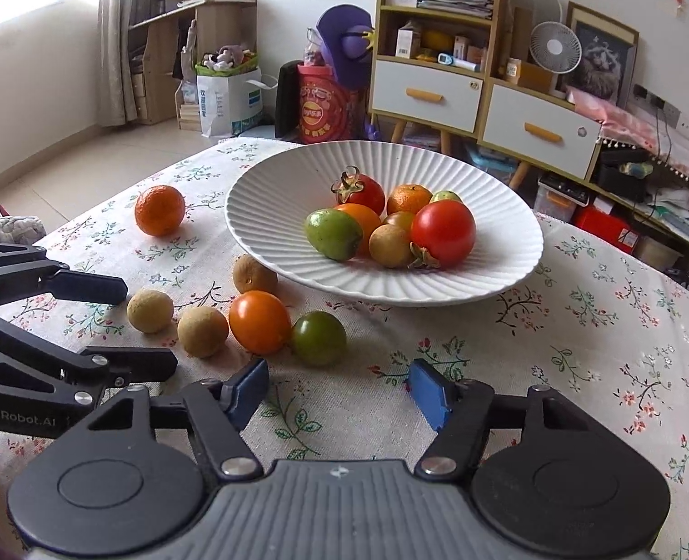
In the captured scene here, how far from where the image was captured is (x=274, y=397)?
0.486ft

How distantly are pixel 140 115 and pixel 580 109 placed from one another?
7.388ft

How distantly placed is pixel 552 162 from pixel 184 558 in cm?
114.2

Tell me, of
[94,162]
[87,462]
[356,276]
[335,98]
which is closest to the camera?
[87,462]

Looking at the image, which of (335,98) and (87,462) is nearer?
(87,462)

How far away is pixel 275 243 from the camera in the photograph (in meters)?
0.182

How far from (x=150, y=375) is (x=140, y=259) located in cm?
12.1

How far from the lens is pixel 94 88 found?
4.801 feet

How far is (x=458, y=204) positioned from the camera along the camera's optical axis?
0.600 ft

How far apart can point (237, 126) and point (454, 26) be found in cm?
103.1

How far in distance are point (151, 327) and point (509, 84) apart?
1061 mm

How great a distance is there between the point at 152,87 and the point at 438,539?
227.8 centimetres

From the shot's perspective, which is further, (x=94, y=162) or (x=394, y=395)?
(x=94, y=162)

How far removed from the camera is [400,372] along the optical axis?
0.160m

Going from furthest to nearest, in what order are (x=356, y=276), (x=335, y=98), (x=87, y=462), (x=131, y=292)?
(x=335, y=98)
(x=131, y=292)
(x=356, y=276)
(x=87, y=462)

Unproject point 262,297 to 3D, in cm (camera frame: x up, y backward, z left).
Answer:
(-0.9, -16.2, 4.0)

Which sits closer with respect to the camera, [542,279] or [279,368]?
[279,368]

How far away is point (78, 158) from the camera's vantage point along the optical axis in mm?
1339

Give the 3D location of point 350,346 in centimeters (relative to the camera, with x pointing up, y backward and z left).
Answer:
(-3.4, -17.2, -0.3)

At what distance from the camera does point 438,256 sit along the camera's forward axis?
0.182 m

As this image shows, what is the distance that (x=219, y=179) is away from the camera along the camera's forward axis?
323mm

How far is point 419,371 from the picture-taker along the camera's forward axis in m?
0.112

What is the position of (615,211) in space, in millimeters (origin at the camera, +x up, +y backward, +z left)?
(232, -833, -895)
